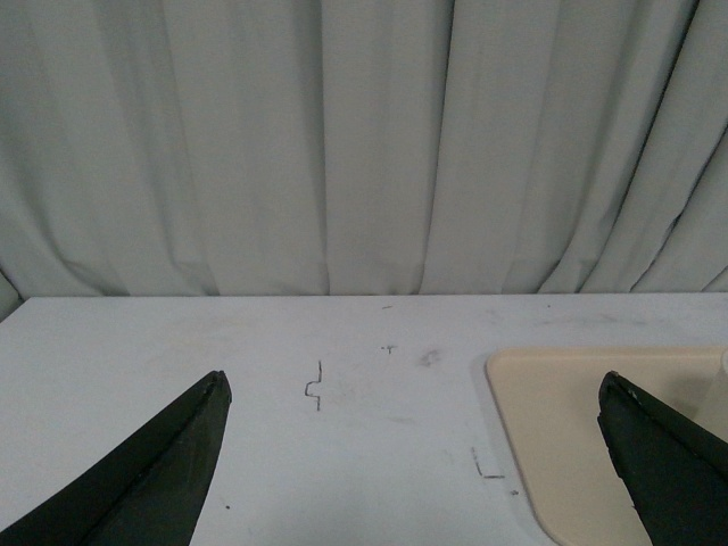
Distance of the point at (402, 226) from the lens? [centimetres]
About 52.2cm from the camera.
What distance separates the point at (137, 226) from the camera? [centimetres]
I'd estimate 51.9cm.
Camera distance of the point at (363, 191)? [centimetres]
I'd say 49.4cm.
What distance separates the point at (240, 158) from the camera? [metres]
Somewhere near 0.472m.
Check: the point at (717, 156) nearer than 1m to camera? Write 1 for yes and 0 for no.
1
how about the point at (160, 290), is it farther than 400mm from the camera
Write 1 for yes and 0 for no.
1
